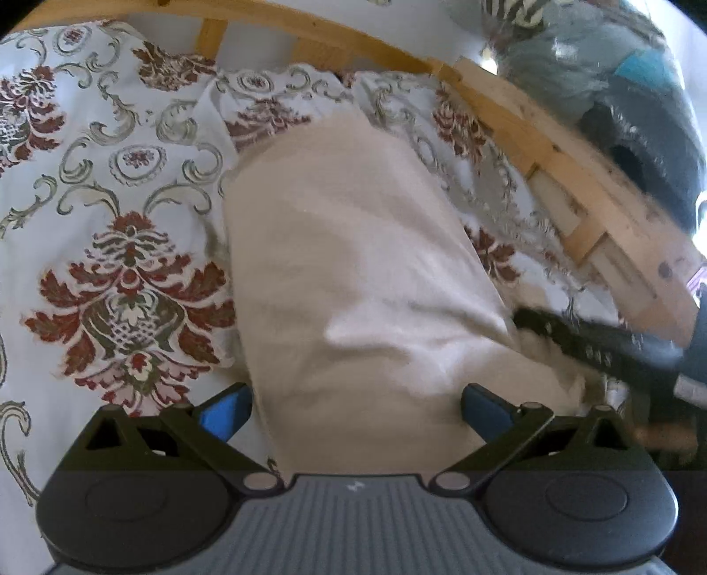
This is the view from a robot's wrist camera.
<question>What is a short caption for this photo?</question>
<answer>Gripper over beige cloth on a bed</answer>
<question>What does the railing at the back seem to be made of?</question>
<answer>Light-colored wood</answer>
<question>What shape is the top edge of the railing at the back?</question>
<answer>Gently curved, sloping down rightward</answer>
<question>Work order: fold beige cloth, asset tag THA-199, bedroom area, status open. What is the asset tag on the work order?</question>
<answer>The asset tag is THA-199.</answer>
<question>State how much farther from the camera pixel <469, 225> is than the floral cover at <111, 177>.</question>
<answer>18.5 cm</answer>
